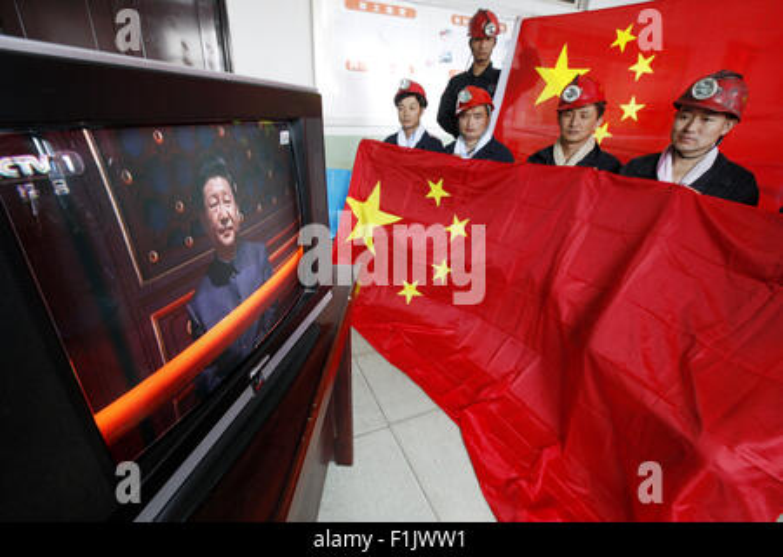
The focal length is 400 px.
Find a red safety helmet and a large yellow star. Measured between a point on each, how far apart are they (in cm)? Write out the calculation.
Red safety helmet: pixel (717, 94), depth: about 134.8 cm
Large yellow star: pixel (369, 216), depth: about 220.0 cm
Difference across the image: about 125.0 cm
Depth difference = 220.0 - 134.8 = 85.2 cm
Distance = sqrt(difference across the image^2 + depth difference^2) = sqrt(125.0^2 + 85.2^2) = 151.3 cm
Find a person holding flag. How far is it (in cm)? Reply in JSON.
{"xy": [703, 141], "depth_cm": 143.7}
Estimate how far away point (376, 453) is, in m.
1.430
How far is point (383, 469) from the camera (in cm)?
137.4
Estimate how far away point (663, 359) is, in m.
1.184
